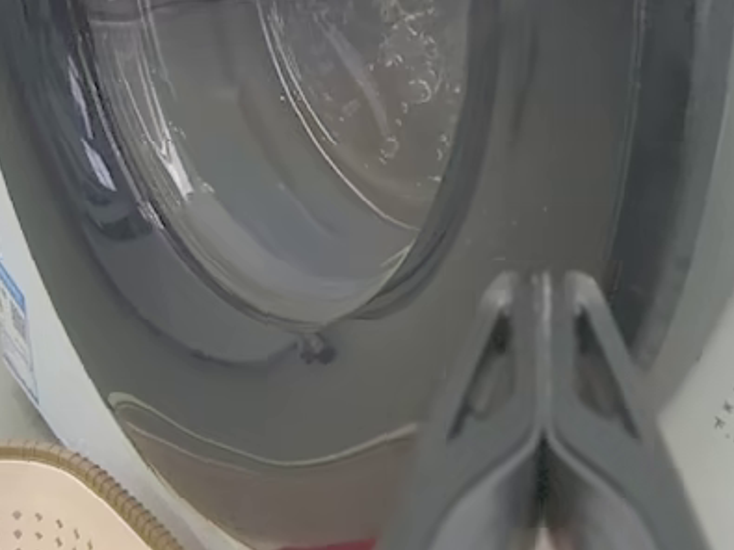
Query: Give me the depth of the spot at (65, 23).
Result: 45.7 centimeters.
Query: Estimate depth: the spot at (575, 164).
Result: 19.7 centimeters.
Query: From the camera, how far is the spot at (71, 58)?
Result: 45.9 centimeters.
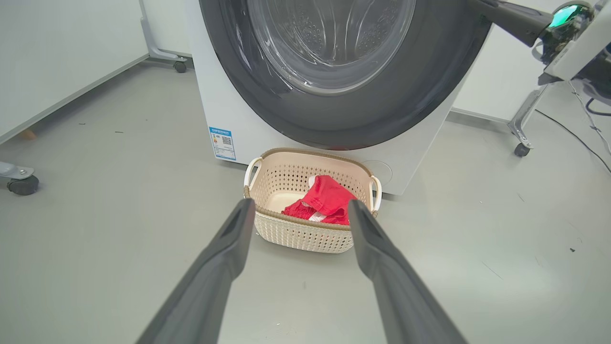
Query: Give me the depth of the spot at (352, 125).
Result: 49.6 centimeters.
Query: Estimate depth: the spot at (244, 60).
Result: 47.8 centimeters.
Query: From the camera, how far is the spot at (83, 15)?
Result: 75.8 centimeters.
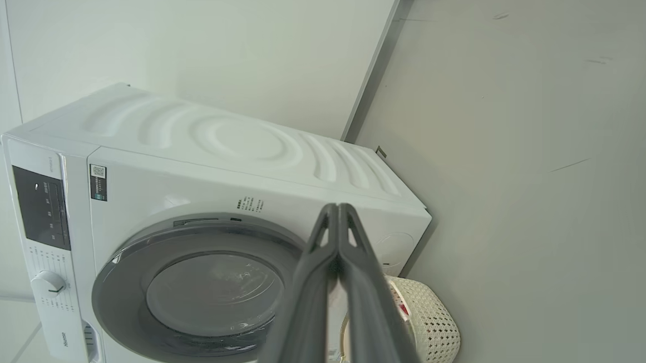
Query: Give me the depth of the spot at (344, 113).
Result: 104.8 centimeters.
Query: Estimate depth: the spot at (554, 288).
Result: 36.6 centimeters.
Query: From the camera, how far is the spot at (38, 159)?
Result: 41.1 centimeters.
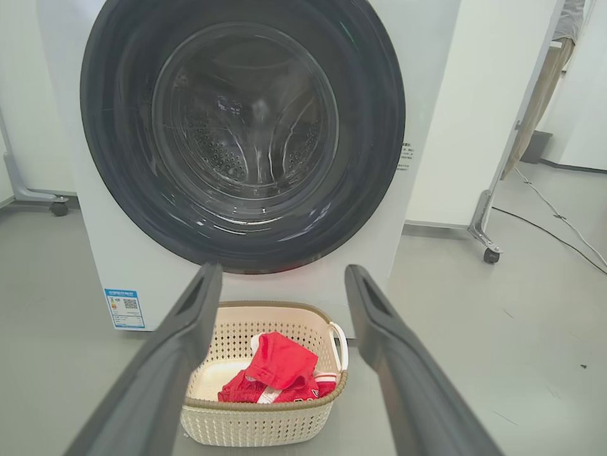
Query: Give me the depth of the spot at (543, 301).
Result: 89.6 centimeters.
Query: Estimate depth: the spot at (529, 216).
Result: 148.8 centimeters.
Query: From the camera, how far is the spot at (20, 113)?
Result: 95.3 centimeters.
